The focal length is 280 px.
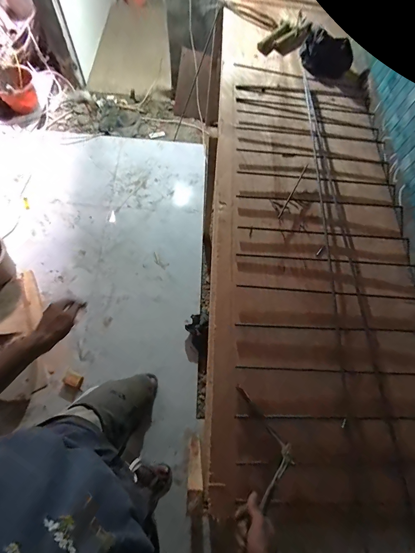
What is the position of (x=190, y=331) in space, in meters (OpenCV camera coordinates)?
(-0.090, 0.297, 1.484)

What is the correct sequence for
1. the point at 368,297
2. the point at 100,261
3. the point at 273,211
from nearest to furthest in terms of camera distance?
the point at 368,297 < the point at 273,211 < the point at 100,261

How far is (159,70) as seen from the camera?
2190 mm

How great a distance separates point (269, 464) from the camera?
651mm

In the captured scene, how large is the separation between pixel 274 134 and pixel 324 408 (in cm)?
99.0

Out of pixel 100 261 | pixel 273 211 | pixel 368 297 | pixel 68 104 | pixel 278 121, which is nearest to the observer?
pixel 368 297

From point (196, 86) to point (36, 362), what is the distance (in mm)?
1935

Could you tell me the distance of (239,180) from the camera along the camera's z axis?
3.293 feet

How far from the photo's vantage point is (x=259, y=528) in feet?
1.727

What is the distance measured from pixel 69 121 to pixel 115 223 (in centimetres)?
100.6

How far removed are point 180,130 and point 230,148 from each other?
1.309 meters

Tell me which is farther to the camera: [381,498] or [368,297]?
[368,297]

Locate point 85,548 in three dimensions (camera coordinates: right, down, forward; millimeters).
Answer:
(-120, 267, 273)

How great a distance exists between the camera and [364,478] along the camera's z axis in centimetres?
66.5

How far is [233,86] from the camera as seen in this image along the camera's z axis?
122.9cm

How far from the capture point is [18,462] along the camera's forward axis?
295 millimetres

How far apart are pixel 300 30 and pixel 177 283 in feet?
4.915

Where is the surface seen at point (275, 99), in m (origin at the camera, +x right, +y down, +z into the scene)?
(0.299, -0.787, 1.227)

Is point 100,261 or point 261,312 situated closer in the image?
point 261,312

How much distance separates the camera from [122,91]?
88.42 inches

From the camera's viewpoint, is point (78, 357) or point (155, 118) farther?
point (155, 118)

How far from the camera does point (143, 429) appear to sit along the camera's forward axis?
4.159 feet

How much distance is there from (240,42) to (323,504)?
1878 mm
